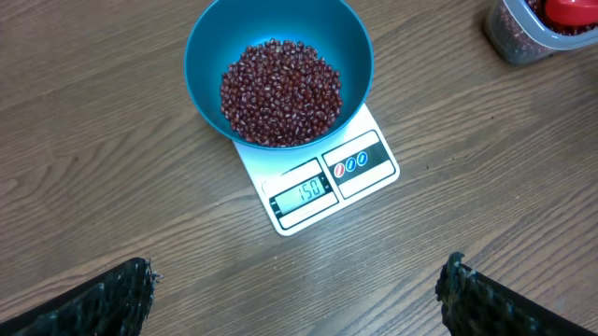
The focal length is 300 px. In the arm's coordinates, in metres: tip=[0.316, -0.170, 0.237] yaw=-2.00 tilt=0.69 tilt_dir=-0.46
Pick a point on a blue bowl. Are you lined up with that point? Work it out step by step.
Blue bowl: pixel (239, 23)
Where the gripper would land if lowered vertically: (292, 251)
Error right in the image ≈ -0.060 m
Error up in the image ≈ 0.229 m
Image right, in the arm's axes = (cos(yaw), sin(yaw)) = (cos(-2.00), sin(-2.00)) = (-0.416, -0.909)
Image up, in the arm's axes = (-sin(yaw), cos(yaw)) = (0.909, -0.416)
Move = error right × image right + error up × image up = -0.060 × (-0.416, -0.909) + 0.229 × (0.909, -0.416) = (0.233, -0.041) m
New position = tip + move = (0.316, -0.170) + (0.233, -0.041) = (0.549, -0.211) m
Distance to move = √(0.233² + (-0.041)²) = 0.237 m
Lined up (within 0.02 m)? 0.237 ≥ 0.02, so no
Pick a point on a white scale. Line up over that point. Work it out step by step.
White scale: pixel (314, 178)
Where the gripper would land if lowered vertically: (292, 251)
Error right in the image ≈ 0.021 m
Error up in the image ≈ 0.078 m
Image right, in the arm's axes = (cos(yaw), sin(yaw)) = (cos(-2.00), sin(-2.00)) = (-0.416, -0.909)
Image up, in the arm's axes = (-sin(yaw), cos(yaw)) = (0.909, -0.416)
Move = error right × image right + error up × image up = 0.021 × (-0.416, -0.909) + 0.078 × (0.909, -0.416) = (0.062, -0.052) m
New position = tip + move = (0.316, -0.170) + (0.062, -0.052) = (0.378, -0.222) m
Distance to move = √(0.062² + (-0.052)²) = 0.081 m
Lined up before the move (within 0.02 m)? 0.081 ≥ 0.02, so no
